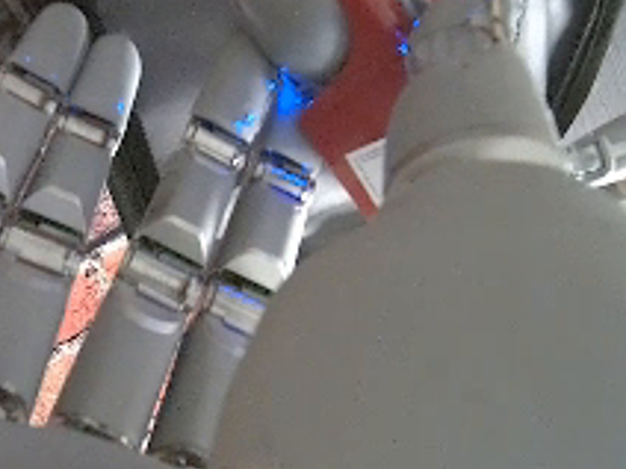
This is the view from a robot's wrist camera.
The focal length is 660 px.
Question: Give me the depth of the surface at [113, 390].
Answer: 10.4 centimetres

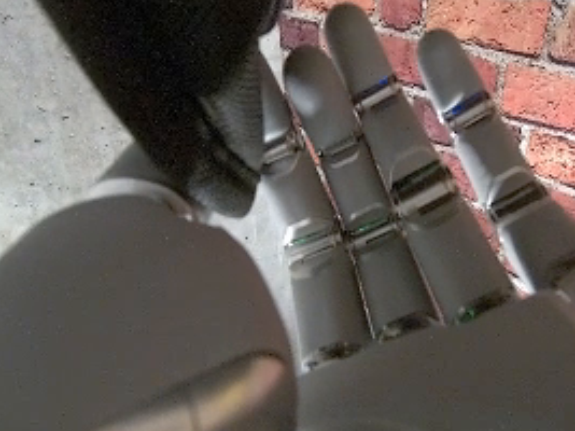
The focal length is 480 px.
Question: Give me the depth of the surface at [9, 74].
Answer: 81.1 centimetres

